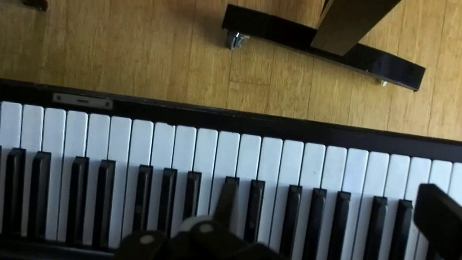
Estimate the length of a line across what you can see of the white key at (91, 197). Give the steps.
Actual size ≈ 14.4 cm
Edges: (87, 244), (100, 115)
Size in the image = √((100 - 87)² + (244 - 115)²) = 130 px
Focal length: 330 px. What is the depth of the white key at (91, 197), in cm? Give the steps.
Distance = focal length × actual size / size in the image = 330 × 14.4 / 130 = 36.6 cm
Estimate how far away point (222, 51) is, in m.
1.072
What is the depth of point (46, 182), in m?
0.359
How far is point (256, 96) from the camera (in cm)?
108.8
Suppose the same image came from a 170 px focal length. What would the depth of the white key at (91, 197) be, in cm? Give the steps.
Distance = focal length × actual size / size in the image = 170 × 14.4 / 130 = 18.8 cm
